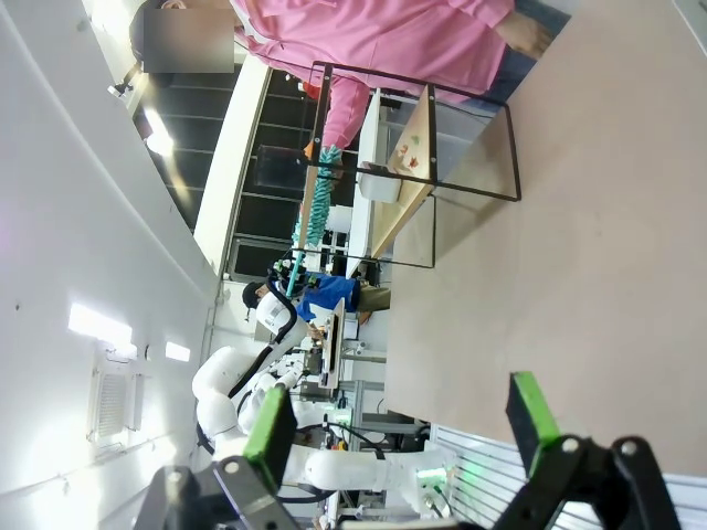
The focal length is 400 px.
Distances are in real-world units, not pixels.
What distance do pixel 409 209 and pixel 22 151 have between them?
6.359 feet

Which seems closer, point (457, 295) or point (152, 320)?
point (457, 295)

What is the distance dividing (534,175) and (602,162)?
157 millimetres

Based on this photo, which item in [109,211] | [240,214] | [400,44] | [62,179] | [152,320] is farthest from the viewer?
[240,214]

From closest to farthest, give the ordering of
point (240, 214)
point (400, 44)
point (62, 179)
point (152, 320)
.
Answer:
point (400, 44) < point (62, 179) < point (152, 320) < point (240, 214)

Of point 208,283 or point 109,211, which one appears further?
point 208,283

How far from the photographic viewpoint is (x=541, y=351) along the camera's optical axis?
45.6 centimetres

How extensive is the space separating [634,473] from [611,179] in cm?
38.6

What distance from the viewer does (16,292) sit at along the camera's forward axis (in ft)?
5.13

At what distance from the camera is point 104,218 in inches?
95.17

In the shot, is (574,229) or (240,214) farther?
(240,214)

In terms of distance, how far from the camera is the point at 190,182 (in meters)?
4.38

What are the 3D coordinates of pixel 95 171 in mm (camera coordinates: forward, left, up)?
(2193, 1614, 672)

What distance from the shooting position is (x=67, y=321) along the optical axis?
2.08 metres

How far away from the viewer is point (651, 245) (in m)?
0.29

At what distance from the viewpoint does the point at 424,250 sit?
1.04m

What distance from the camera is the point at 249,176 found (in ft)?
15.44

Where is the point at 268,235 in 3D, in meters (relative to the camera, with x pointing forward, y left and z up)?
(4.767, 0.920, 0.481)

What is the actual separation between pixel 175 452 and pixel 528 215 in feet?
15.40

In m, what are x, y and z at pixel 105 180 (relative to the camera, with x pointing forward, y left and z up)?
(2.329, 1.618, 0.642)

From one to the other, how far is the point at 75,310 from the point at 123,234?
2.528 feet

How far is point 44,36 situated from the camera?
1.30 metres

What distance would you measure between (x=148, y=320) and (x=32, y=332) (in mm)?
1631
